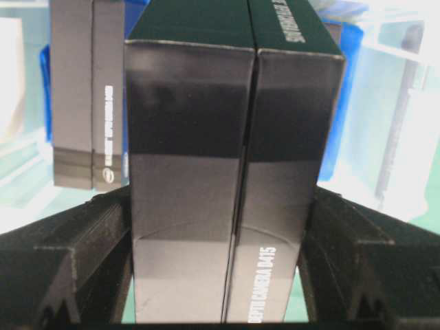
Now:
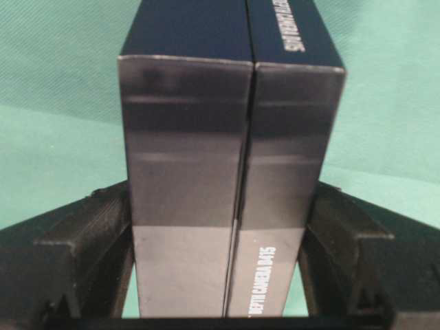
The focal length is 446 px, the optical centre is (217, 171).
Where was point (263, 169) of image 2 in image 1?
moved
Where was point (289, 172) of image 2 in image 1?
moved
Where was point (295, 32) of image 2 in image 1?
moved
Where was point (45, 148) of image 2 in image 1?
hidden
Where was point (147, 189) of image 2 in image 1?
moved
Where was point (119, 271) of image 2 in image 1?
on the gripper
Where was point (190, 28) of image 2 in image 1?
moved
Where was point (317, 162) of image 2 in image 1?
moved
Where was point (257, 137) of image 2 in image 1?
moved
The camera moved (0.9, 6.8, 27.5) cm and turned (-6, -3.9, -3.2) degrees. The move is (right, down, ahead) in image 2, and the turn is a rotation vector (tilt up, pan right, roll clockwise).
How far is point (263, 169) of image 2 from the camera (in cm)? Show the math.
Same point in image 1: it moved, so can't triangulate
Estimated depth ≈ 11.5 cm
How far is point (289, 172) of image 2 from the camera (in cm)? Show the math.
Same point in image 1: it moved, so can't triangulate
Estimated depth ≈ 11.6 cm
